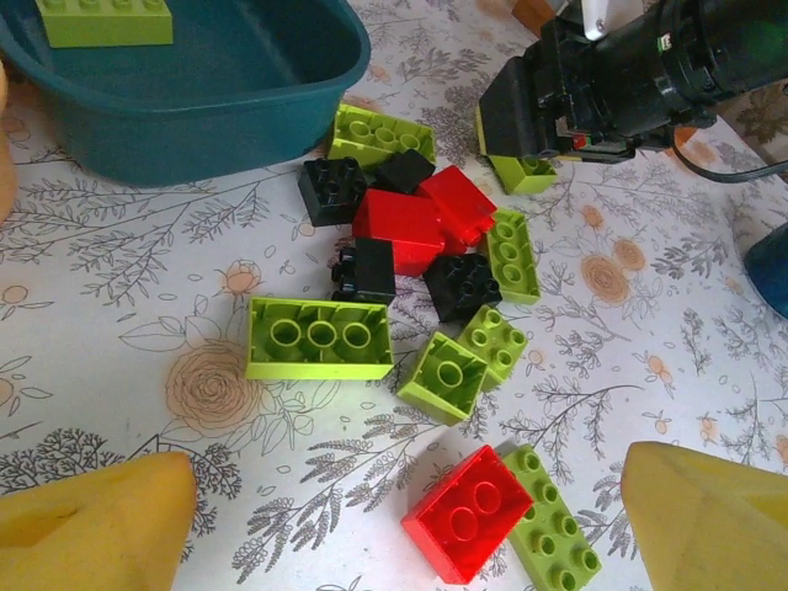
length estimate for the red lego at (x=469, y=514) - 50 millimeters
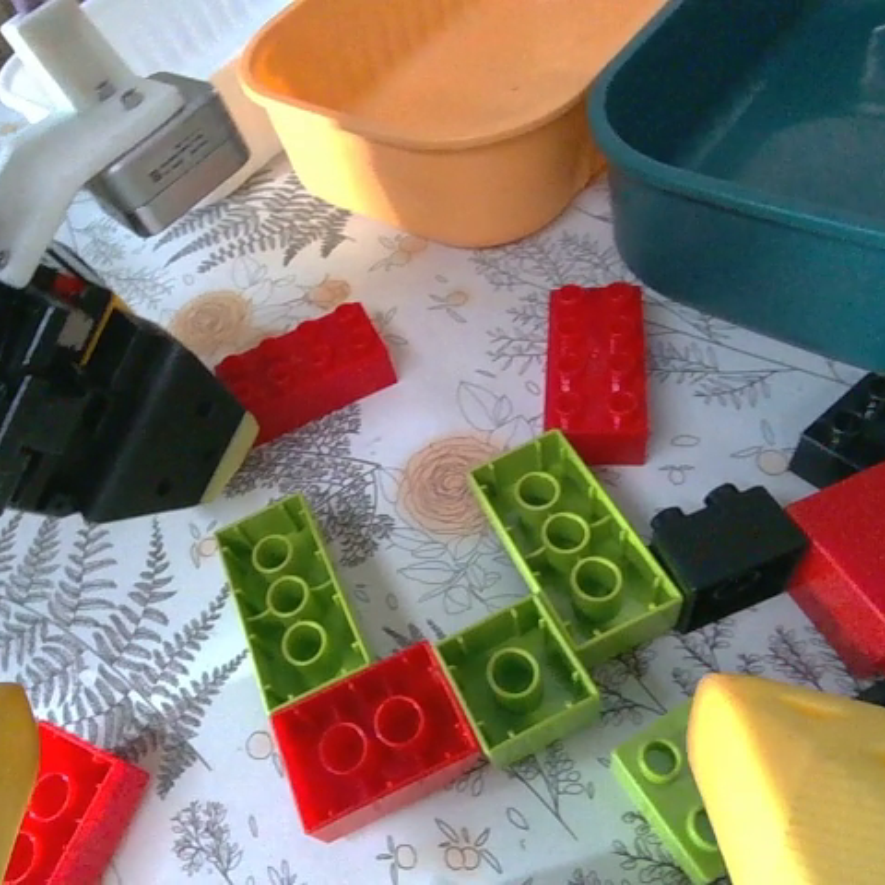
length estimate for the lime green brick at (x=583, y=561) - 65 millimeters
